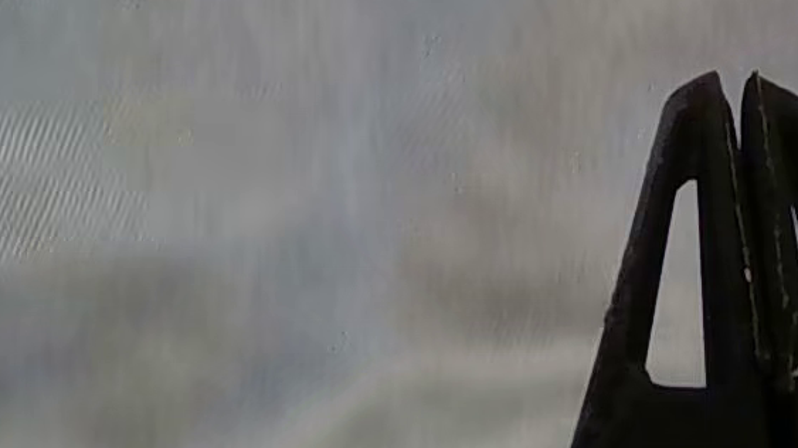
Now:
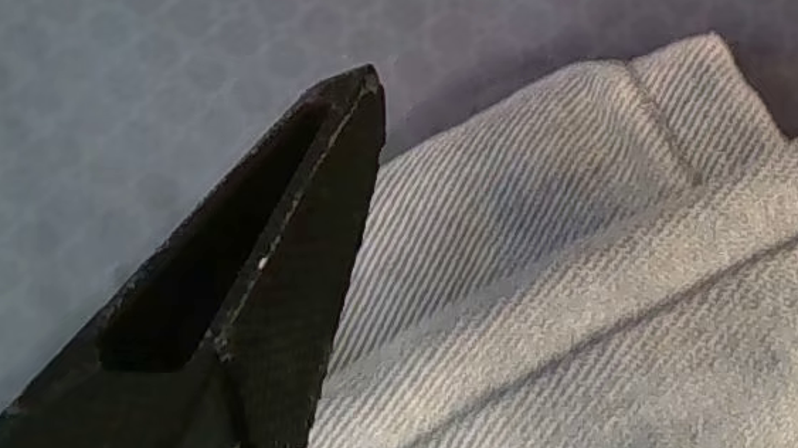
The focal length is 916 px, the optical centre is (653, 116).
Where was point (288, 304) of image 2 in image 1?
on the gripper
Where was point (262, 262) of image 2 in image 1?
on the gripper
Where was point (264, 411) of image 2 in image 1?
on the gripper
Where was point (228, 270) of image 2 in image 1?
on the gripper
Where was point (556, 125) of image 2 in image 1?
out of view
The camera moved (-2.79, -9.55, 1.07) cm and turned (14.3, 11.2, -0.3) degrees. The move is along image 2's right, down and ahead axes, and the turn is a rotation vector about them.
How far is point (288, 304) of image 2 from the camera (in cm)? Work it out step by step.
Same point in image 1: it moves with the camera, so can't triangulate
Estimated depth ≈ 8.5 cm
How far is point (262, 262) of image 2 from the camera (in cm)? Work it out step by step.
Same point in image 1: it moves with the camera, so can't triangulate
Estimated depth ≈ 8.1 cm
